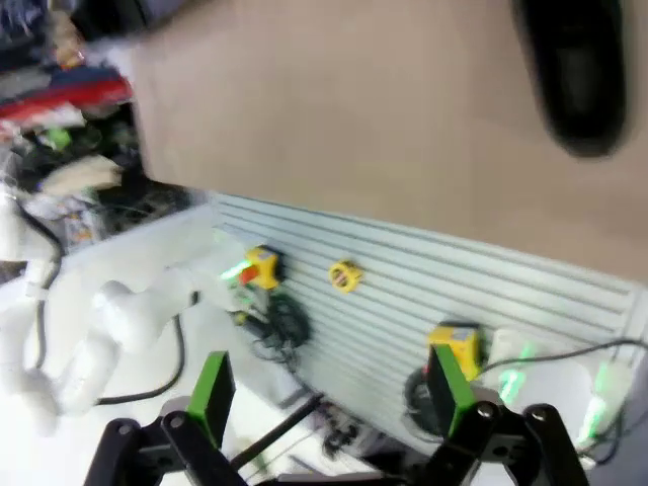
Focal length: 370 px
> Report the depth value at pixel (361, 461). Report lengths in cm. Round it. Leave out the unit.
83
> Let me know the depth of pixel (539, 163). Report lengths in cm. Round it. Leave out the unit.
29
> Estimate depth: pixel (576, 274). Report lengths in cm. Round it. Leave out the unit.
41
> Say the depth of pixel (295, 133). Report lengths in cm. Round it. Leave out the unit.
48
